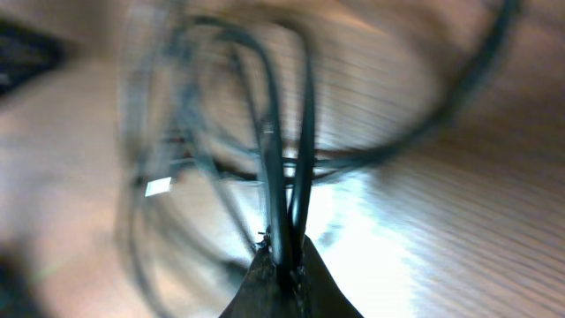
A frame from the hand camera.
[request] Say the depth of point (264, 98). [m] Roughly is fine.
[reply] 0.14 m
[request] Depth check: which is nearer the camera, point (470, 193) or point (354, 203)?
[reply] point (470, 193)
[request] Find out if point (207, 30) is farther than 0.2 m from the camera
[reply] no
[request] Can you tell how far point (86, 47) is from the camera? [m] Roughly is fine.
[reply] 0.23 m
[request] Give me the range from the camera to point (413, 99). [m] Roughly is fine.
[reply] 0.12 m
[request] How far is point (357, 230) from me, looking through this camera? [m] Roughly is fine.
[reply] 0.14 m
